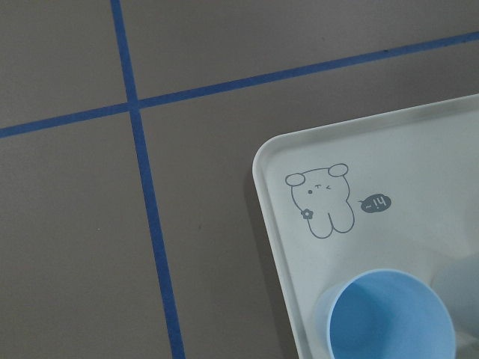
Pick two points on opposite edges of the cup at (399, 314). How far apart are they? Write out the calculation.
True span ≈ 9.5 cm
Opposite edges: (314, 314), (448, 314)
Span in pixels = 448 - 314 = 134 px
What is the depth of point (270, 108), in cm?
34.2
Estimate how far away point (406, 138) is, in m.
0.334
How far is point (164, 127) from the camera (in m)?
0.334
